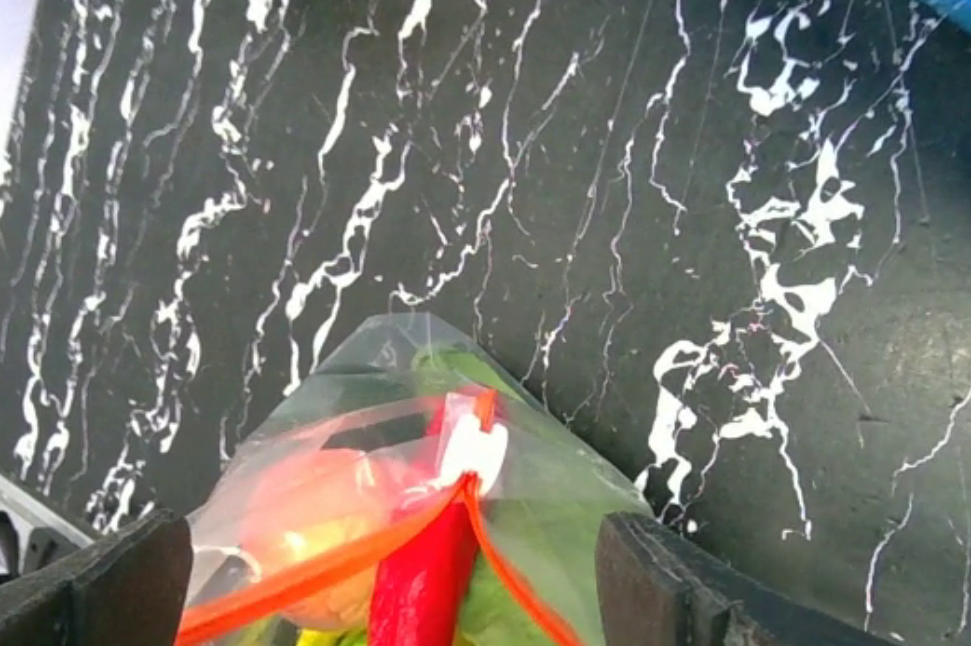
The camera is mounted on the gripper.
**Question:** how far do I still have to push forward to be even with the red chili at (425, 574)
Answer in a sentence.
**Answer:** In the pointing direction, the distance still to close between the jaws and the red chili at (425, 574) is 1.2 inches.

